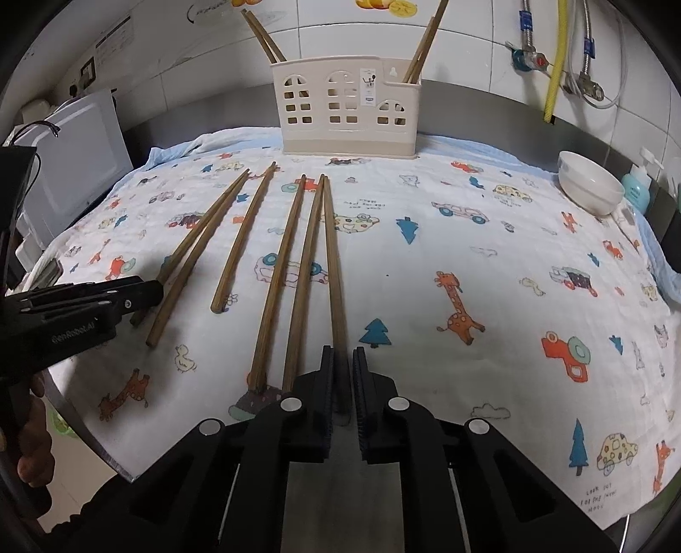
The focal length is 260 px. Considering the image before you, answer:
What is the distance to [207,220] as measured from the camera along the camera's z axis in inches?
9.08

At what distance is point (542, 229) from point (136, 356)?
36.8cm

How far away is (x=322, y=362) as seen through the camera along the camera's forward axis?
10.9 centimetres

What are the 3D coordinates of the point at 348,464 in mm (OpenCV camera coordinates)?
(4, 75, 95)

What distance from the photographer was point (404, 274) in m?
0.17

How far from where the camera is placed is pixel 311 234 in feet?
0.65

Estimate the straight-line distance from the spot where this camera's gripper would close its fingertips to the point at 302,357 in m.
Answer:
0.02

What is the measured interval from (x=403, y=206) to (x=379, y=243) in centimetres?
6.0

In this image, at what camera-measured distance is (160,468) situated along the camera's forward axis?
4.5 cm

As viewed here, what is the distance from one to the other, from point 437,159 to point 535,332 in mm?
281

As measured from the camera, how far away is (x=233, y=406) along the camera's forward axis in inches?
4.47

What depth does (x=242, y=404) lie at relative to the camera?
0.375 feet

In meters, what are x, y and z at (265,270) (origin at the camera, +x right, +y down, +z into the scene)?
(-0.052, -0.013, 0.178)

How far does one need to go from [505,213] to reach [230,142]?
461mm

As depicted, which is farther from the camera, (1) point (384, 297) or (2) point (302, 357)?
(1) point (384, 297)

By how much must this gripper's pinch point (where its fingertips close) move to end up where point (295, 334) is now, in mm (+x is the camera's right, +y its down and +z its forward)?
(-25, -12, 10)

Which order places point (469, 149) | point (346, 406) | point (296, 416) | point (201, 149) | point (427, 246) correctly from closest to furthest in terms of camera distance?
point (296, 416)
point (346, 406)
point (427, 246)
point (469, 149)
point (201, 149)

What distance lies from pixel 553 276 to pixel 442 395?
5.83 inches

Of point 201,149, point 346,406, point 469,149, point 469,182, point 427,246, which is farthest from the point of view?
point 201,149

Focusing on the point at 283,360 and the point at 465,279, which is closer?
the point at 283,360

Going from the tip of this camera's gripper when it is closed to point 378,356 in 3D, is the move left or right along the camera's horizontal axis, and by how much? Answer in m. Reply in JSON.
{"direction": "right", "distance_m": 0.019}

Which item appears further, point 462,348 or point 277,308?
point 277,308

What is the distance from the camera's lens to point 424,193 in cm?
24.4

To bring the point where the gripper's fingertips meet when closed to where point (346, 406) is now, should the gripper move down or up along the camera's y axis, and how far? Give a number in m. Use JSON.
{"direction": "down", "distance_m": 0.018}

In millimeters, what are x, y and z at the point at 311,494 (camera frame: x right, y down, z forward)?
(-12, 87, 85)

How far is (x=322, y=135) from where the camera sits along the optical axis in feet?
1.02

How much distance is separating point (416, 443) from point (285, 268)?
5.63 inches
